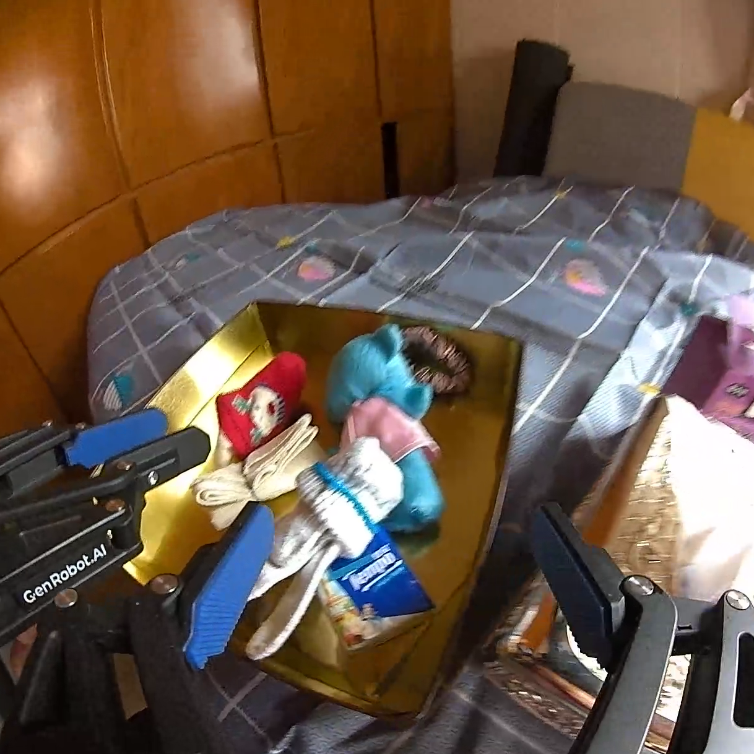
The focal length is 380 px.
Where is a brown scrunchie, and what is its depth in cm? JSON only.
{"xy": [441, 359], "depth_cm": 31.5}
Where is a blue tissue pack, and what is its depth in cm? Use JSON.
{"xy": [379, 582], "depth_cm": 18.8}
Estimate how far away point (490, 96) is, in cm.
102.1
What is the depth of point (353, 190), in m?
1.057
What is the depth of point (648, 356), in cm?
35.0
